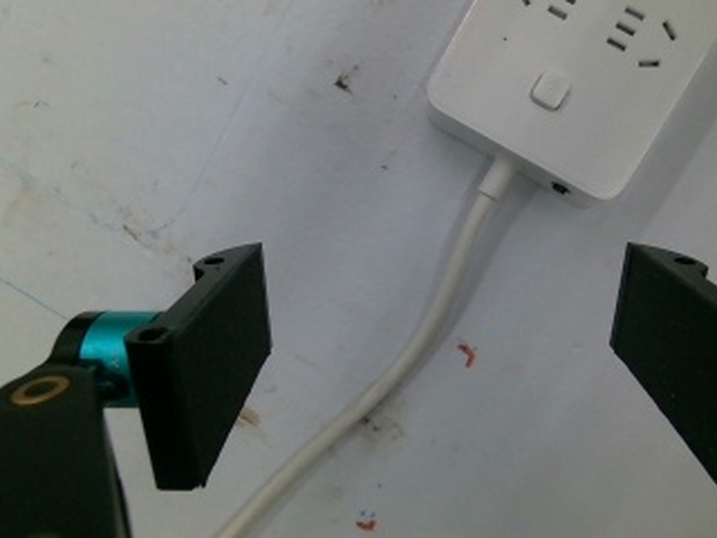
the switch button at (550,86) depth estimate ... 7.0 inches
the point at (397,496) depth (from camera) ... 8.9 inches
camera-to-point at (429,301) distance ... 8.7 inches
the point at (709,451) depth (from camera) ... 3.0 inches
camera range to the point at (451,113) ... 7.3 inches
